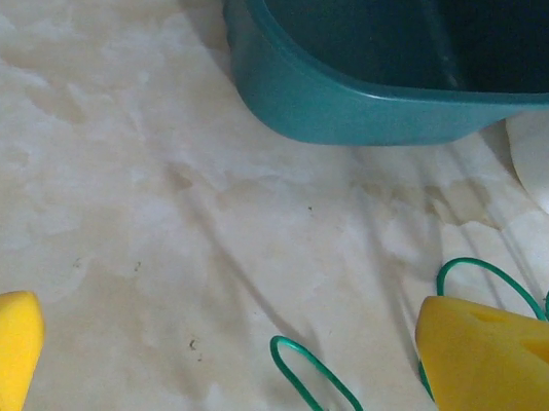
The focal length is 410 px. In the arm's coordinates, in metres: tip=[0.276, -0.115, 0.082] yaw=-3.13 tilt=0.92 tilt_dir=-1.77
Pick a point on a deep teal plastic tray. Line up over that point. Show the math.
Deep teal plastic tray: pixel (382, 31)
Going straight down, the gripper lands at: (180, 330)
Offset right in the picture ≈ 0.110 m
Offset up in the picture ≈ 0.169 m
Picture right, in the arm's axes = (cos(yaw), sin(yaw)) = (cos(-3.13), sin(-3.13)) = (-1.000, -0.012)
Picture up, in the arm's axes = (-sin(yaw), cos(yaw)) = (0.012, -1.000)
Move = offset right · picture right + offset up · picture up = 0.110 · (-1.000, -0.012) + 0.169 · (0.012, -1.000) = (-0.108, -0.170) m
Target = tip + move = (0.276, -0.115) + (-0.108, -0.170) = (0.168, -0.285) m
Distance to move = √((-0.108)² + (-0.170)²) = 0.201 m
Lined up already (within 0.02 m)? 0.201 ≥ 0.02, so no
